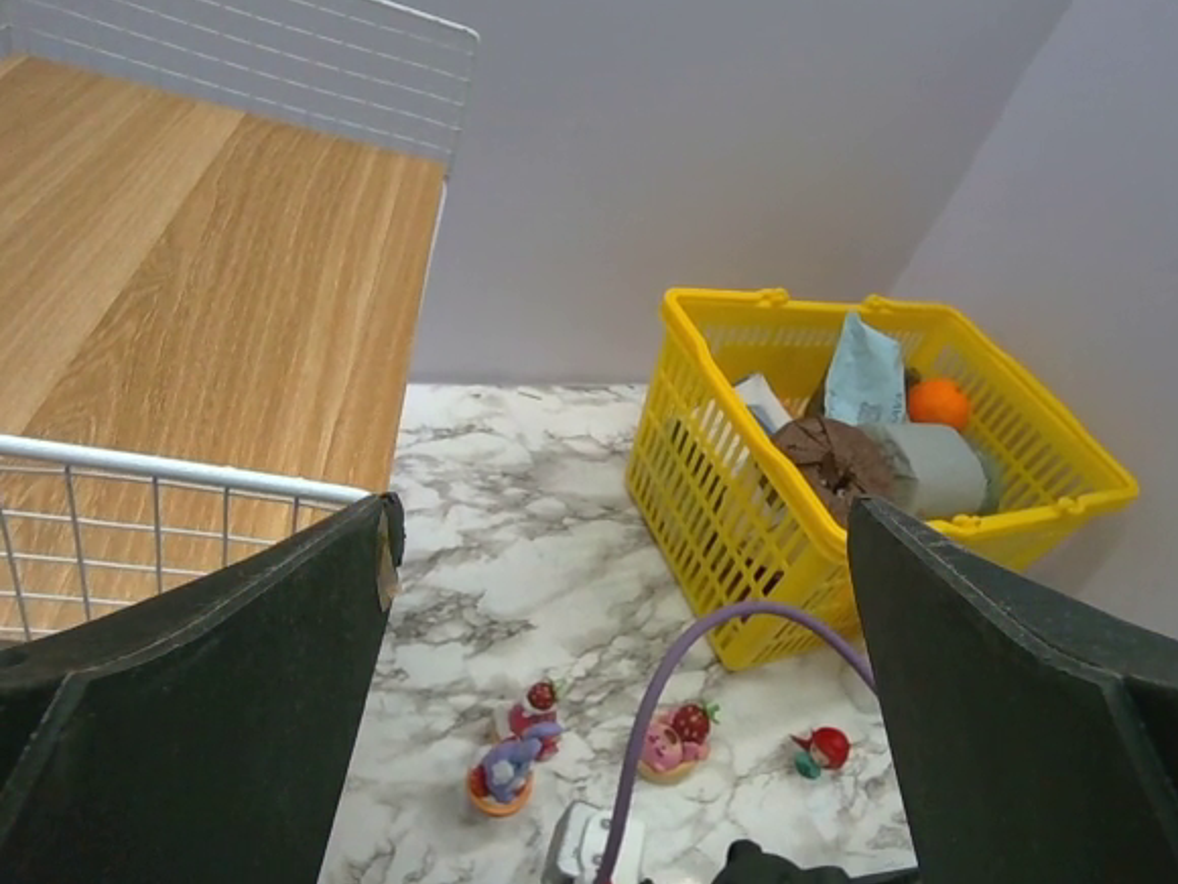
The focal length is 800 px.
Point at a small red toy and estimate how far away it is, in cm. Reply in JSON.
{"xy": [823, 748], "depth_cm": 68.2}
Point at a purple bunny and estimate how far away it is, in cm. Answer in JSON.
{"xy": [508, 767], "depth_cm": 54.1}
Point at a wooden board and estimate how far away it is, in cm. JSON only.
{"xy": [214, 265], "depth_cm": 28.7}
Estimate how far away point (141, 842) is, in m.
0.076
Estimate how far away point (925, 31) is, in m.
0.850
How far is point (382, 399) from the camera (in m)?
0.267
